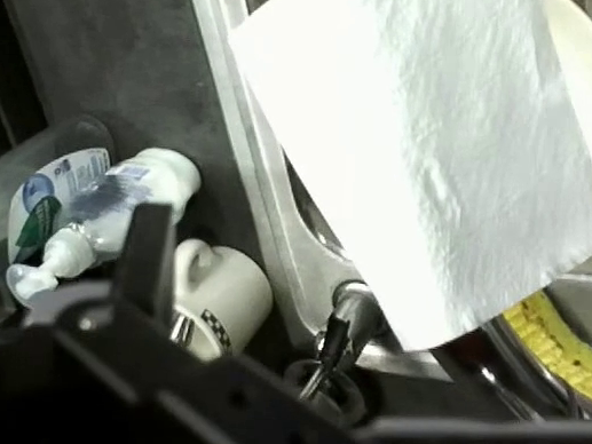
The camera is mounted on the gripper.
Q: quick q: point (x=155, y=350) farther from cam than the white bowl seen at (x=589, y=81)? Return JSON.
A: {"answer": false}
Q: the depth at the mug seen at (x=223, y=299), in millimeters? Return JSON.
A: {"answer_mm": 607}
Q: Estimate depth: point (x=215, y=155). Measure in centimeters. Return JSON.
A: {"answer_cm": 61.4}
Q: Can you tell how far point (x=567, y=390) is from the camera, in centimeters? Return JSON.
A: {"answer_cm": 35.5}
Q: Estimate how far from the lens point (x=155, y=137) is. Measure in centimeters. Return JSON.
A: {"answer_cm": 63.3}
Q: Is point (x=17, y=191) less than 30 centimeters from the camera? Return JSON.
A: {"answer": false}
